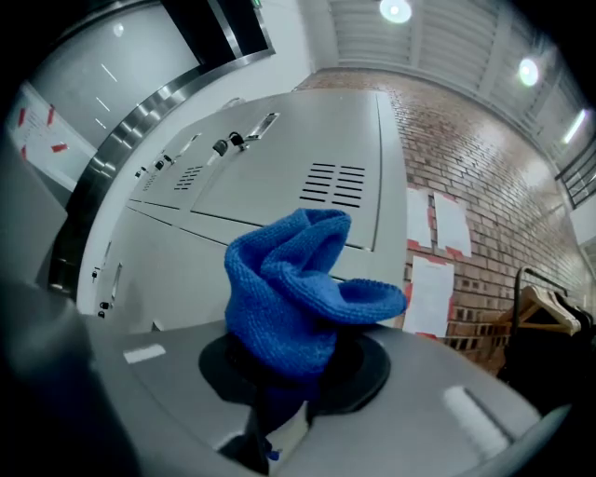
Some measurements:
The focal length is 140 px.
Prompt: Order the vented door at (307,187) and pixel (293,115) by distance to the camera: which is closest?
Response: The vented door at (307,187).

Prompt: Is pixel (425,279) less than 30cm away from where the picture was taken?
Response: No.

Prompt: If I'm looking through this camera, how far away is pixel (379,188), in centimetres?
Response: 13.6cm.

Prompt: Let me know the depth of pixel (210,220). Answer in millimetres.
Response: 170mm.

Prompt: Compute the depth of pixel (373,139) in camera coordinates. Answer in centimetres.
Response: 16.6cm.

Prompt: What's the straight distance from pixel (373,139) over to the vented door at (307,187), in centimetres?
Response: 13.2cm.

